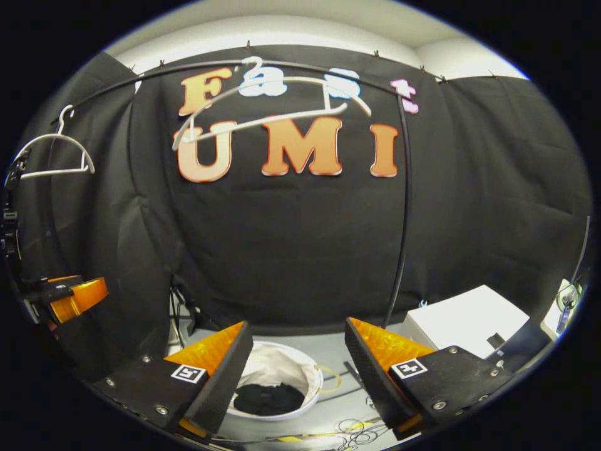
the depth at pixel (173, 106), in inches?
roughly 27.0 in

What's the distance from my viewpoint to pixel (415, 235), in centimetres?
roughly 101.4 cm

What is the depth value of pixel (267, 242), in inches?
roughly 36.5 in

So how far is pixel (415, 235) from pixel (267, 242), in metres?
roughly 0.822 m

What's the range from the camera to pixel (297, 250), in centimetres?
roughly 95.3 cm

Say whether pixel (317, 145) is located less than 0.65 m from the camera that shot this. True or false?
false

